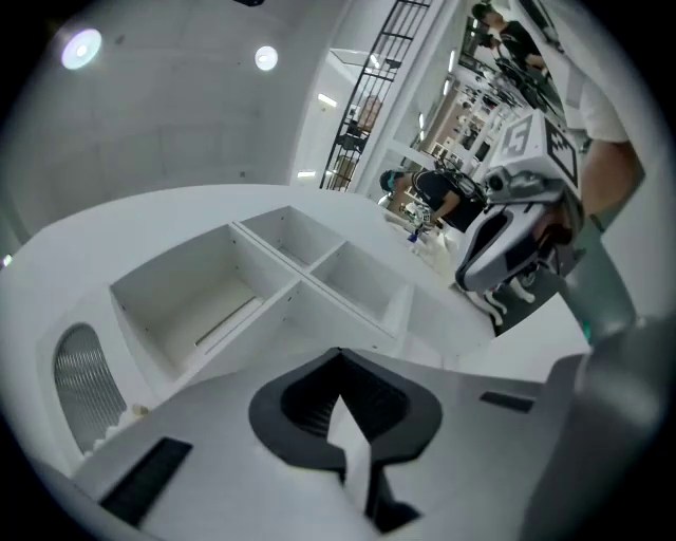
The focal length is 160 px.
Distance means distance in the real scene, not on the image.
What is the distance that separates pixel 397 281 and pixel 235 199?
1.261m

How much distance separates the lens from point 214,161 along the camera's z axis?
9.713 feet

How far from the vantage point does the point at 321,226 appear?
0.645m

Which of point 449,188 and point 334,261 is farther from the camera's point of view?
point 449,188

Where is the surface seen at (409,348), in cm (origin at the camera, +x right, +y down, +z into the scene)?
(33.5, 36.9, 67.0)

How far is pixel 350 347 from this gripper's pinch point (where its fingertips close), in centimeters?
40.9

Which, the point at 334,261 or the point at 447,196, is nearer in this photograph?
the point at 334,261

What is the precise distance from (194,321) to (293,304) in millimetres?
354

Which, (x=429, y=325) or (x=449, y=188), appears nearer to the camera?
(x=429, y=325)

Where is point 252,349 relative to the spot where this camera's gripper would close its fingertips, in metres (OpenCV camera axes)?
(-0.242, 0.166, 0.272)

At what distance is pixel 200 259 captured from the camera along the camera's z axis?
0.419 m

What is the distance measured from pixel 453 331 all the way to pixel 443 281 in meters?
0.752

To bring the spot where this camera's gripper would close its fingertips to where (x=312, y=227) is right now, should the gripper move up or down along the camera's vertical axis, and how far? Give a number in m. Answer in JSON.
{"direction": "up", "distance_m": 0.235}

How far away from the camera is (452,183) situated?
1080 mm

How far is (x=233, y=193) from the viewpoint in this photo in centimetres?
109.3

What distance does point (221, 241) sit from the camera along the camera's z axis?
46.4 cm

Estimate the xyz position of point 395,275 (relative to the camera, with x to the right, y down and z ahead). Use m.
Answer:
(0.225, 0.022, 0.603)

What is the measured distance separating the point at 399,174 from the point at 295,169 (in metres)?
4.442

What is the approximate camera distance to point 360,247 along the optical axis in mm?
616

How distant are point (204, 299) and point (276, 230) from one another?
0.413 metres

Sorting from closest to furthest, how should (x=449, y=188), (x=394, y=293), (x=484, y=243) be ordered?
1. (x=484, y=243)
2. (x=394, y=293)
3. (x=449, y=188)

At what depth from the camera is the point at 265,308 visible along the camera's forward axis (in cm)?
32.5

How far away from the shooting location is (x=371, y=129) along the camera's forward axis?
327.6cm

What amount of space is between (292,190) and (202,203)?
838 millimetres

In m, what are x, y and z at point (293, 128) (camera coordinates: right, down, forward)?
(-1.273, -4.015, 3.560)

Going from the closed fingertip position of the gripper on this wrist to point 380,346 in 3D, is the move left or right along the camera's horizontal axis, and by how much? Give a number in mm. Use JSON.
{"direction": "right", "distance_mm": 108}

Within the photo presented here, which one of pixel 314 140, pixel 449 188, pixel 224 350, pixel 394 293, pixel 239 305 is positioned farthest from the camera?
pixel 314 140
